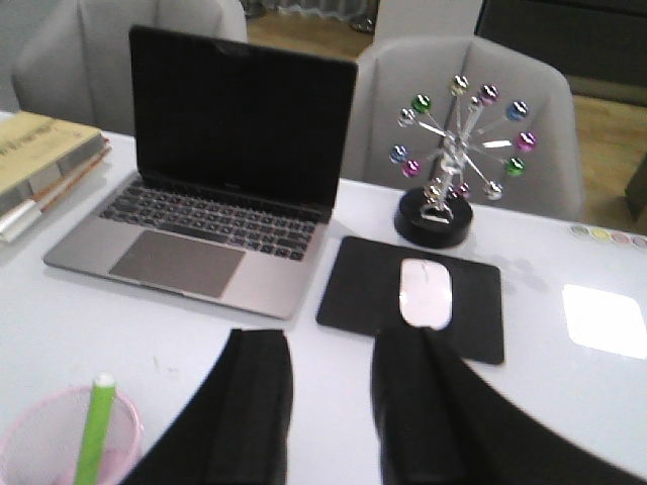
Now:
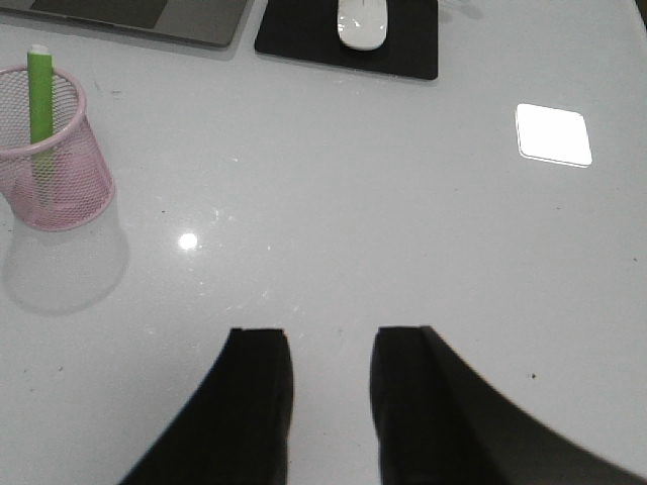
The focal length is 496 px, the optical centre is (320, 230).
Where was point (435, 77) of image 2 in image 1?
[501, 361]
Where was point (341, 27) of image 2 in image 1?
[403, 303]
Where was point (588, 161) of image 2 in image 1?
out of view
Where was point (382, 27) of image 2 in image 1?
[447, 306]
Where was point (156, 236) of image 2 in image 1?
out of view
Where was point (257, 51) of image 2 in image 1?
[318, 322]
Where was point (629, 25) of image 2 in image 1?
out of view
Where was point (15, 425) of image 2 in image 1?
out of view
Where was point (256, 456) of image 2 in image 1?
on the gripper
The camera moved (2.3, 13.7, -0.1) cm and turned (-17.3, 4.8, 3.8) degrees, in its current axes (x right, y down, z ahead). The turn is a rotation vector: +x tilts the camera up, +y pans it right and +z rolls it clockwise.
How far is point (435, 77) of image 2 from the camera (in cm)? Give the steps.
Same point in image 1: (501, 361)
Lens distortion: small
Corrected for the turn = (501, 361) rotated by (17.3, -4.8, -3.8) degrees = (454, 197)
Disparity in y = 197 - 77 = 120 px
Pixels from centre = 197 - 230 = -33 px
Depth = (focal length * move down - pixels from centre * move ahead) / disparity = (496 * 13.7 - (-33) * (-0.1)) / 120 = (6795.2 - 3.3) / 120 = 6791.9 / 120 = 56.6 cm
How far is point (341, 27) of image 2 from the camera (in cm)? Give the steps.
Same point in image 1: (403, 303)
Lens distortion: small
Corrected for the turn = (403, 303) rotated by (17.3, -4.8, -3.8) degrees = (360, 148)
Disparity in y = 148 - 27 = 121 px
Pixels from centre = 148 - 230 = -82 px
Depth = (focal length * move down - pixels from centre * move ahead) / disparity = (496 * 13.7 - (-82) * (-0.1)) / 121 = (6795.2 - 8.2) / 121 = 6787 / 121 = 56.1 cm
